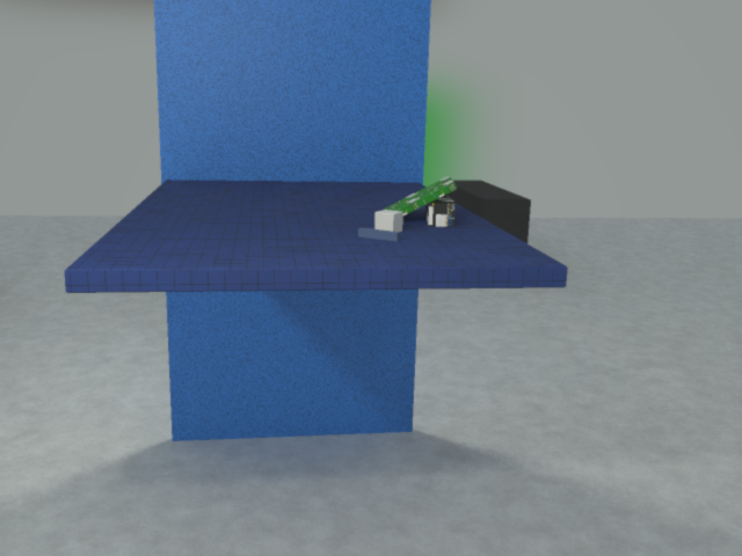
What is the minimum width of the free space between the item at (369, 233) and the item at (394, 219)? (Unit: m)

0.04 m.

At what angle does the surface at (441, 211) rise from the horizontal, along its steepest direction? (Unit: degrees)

90°.

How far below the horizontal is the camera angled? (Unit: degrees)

14°.

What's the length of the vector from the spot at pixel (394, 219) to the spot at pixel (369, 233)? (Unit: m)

0.06 m.

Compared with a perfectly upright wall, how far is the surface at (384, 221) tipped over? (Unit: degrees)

0°.

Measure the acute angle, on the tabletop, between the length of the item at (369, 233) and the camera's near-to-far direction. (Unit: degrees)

64°.

